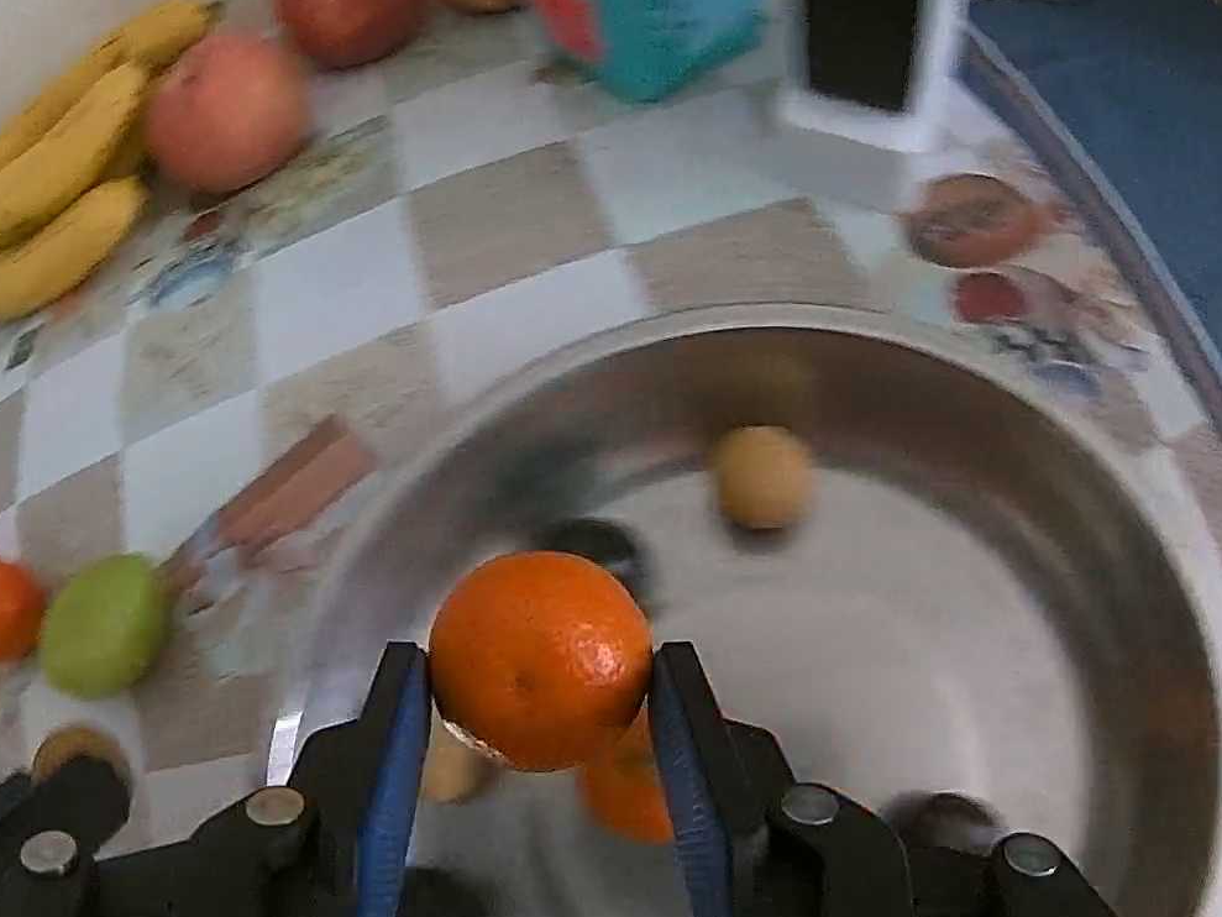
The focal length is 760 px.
Query: In the camera's view, should the gripper head left or right to get from the orange at <538, 649> to the green fruit at <105, 622>? Answer in JSON.
Result: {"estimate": "left"}
Query: If the green fruit at <105, 622> were turned to face the orange at <538, 649>, would it be facing to the left or right in the photo? Answer in JSON.
Result: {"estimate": "right"}
Query: The silver tray at <984, 616> lands on which side, left or right, if the image is flipped top-to-bottom? Answer in JSON.
Result: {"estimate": "right"}
Query: To centre the silver tray at <984, 616> by extending the frame, which side should I extend, right or left? Answer in JSON.
Result: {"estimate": "right"}
